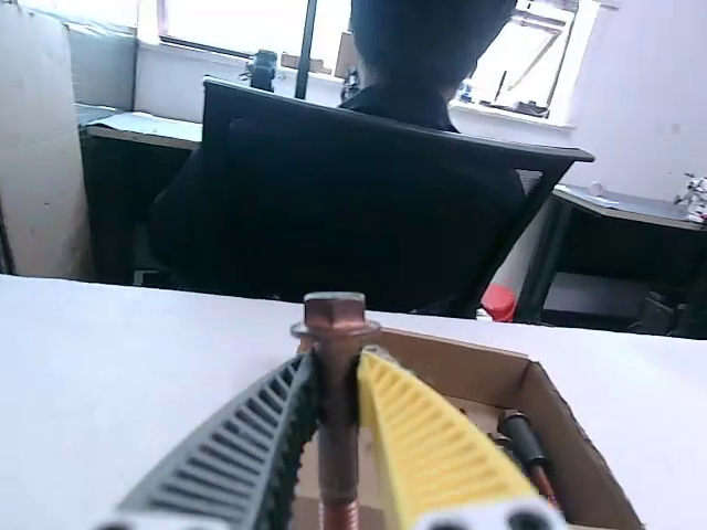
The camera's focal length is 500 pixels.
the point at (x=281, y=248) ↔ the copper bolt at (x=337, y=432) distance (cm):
53
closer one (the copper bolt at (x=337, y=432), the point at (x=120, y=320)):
copper bolt at (x=337, y=432)
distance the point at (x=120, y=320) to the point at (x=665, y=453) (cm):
42
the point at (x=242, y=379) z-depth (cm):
35
